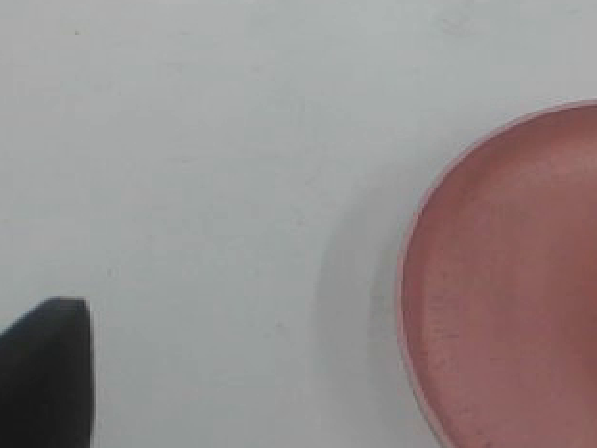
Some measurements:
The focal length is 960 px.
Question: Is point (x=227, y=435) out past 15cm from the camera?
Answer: yes

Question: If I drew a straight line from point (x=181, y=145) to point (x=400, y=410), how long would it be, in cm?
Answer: About 16.3cm apart.

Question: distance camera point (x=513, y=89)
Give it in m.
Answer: Looks like 0.455m.

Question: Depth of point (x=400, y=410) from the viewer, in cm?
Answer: It's about 37.0cm away.

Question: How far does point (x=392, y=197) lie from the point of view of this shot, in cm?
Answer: 42.5cm or so.

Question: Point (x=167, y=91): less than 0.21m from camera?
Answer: no

